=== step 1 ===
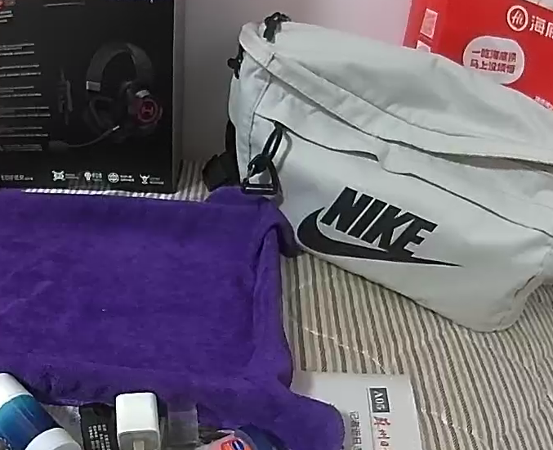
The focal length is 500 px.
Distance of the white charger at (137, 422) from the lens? 0.273 m
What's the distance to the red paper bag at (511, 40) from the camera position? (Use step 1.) 0.450 m
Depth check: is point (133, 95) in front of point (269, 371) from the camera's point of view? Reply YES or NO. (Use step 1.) NO
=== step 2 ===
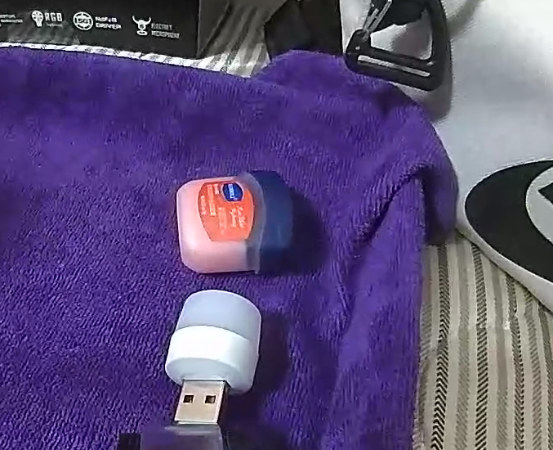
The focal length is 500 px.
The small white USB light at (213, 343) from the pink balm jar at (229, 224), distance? 0.043 m
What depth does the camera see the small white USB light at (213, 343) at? 0.119 m
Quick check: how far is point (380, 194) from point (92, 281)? 0.095 m
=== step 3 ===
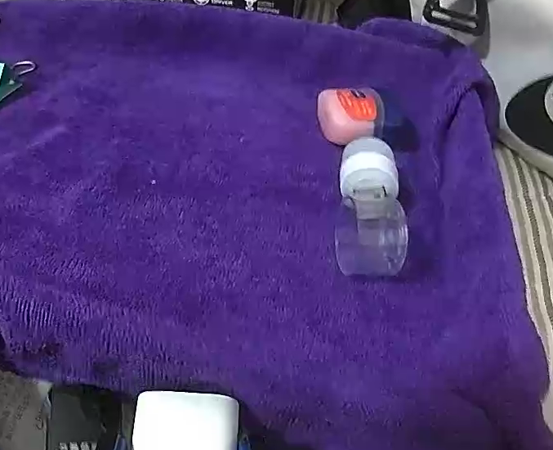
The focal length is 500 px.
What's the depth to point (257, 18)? 0.261 m
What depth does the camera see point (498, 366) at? 0.122 m
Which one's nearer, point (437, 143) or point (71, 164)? point (71, 164)
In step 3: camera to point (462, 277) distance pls 0.167 m
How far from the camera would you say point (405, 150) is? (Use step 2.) 0.161 m
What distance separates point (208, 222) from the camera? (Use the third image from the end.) 0.460 m
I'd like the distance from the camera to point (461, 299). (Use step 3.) 0.162 m
